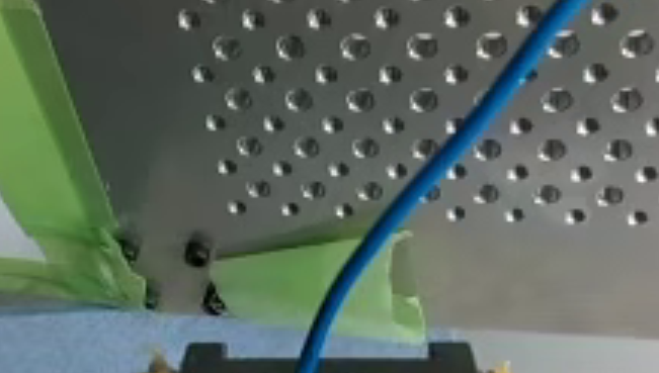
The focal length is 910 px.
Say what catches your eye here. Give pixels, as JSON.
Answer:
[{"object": "cable", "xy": [469, 128]}]

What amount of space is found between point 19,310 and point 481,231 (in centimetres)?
21.2

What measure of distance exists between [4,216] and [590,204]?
23.0cm

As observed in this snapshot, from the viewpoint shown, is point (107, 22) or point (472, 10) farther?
point (107, 22)

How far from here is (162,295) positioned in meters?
0.39

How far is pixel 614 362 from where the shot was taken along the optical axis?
47.6 centimetres

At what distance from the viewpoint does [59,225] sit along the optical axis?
0.37 m

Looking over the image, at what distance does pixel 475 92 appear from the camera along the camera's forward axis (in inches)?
11.52

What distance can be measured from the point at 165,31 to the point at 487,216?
129 millimetres

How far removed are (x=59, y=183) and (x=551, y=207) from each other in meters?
0.18

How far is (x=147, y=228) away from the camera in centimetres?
36.1

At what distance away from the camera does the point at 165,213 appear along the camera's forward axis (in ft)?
1.16

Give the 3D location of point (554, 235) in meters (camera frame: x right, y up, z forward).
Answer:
(0.081, -0.018, 0.331)

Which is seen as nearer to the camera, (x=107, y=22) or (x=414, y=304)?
(x=107, y=22)

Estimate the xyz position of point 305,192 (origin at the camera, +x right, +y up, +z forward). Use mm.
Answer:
(-9, -2, 336)

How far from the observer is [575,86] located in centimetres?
28.6

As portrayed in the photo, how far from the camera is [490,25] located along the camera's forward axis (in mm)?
275

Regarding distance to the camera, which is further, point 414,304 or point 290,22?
point 414,304
